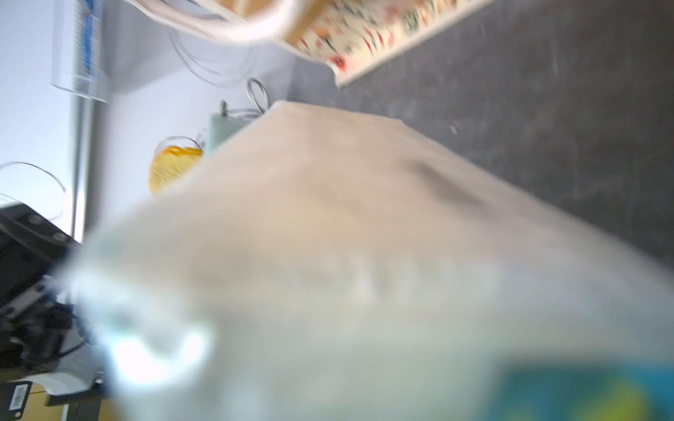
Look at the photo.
pixel (229, 98) vs pixel (74, 389) closest: pixel (74, 389)
pixel (135, 43) range from camera: 501mm
range to pixel (124, 50): 496mm
distance camera to pixel (71, 43): 418mm
pixel (170, 66) camera depth: 538mm
